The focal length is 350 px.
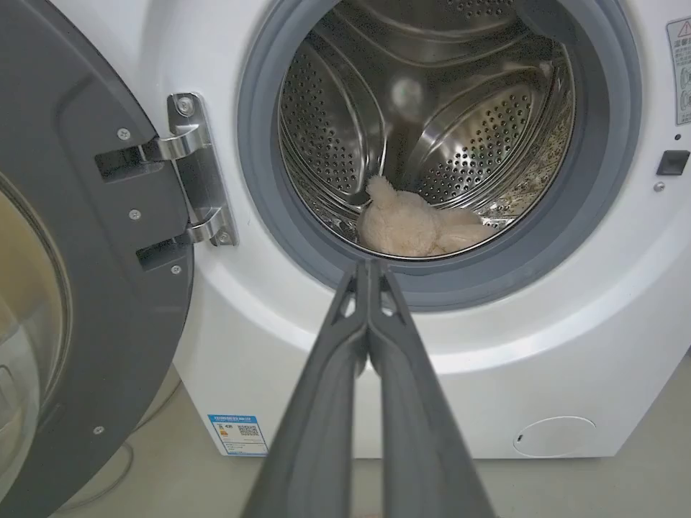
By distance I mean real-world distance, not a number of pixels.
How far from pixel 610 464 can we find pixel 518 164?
0.529 m

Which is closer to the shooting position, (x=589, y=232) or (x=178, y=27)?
(x=178, y=27)

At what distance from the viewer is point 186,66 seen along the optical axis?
0.279 m

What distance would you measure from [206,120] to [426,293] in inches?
10.54

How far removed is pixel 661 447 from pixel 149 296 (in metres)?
0.767

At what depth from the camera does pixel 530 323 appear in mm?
391

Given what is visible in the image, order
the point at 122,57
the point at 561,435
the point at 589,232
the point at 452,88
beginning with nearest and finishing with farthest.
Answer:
the point at 122,57 → the point at 589,232 → the point at 561,435 → the point at 452,88

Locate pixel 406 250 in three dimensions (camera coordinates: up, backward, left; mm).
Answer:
(11, -484, -83)

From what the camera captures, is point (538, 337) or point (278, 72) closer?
point (278, 72)

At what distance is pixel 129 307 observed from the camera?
292 millimetres

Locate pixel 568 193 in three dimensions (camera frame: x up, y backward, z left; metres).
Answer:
(0.065, -0.335, -0.223)

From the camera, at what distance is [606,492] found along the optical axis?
48.9 centimetres

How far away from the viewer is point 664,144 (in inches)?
10.64

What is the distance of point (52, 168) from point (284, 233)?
178 mm

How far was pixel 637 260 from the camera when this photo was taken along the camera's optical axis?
0.332 meters

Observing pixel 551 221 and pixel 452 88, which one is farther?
pixel 452 88

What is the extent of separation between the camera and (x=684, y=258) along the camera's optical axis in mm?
304

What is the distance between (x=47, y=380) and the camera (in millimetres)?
256

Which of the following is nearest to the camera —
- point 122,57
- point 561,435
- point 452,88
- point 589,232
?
point 122,57

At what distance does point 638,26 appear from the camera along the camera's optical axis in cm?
22.8

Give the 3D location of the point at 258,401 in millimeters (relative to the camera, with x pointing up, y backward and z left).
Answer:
(-187, -479, 115)

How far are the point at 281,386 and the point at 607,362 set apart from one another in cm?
39.2

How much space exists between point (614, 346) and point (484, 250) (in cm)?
17.8
